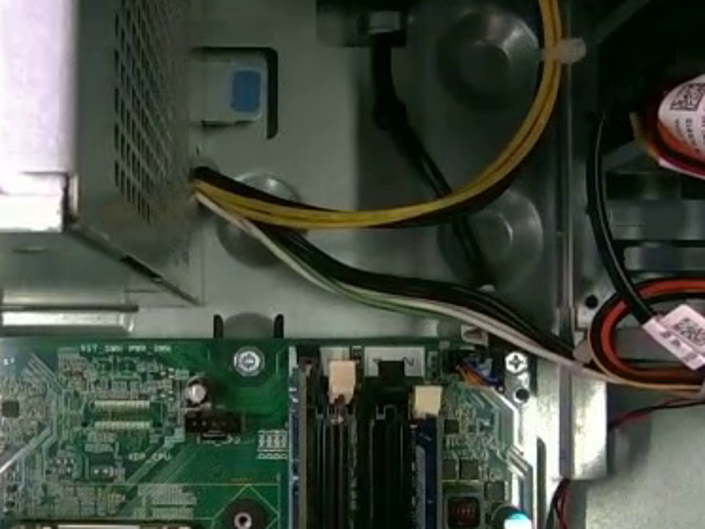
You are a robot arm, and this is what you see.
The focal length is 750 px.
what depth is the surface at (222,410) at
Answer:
197 mm
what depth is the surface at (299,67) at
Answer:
221 mm
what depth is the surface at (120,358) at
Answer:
196 mm
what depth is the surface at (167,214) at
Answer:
133 mm
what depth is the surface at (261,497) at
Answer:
197 mm
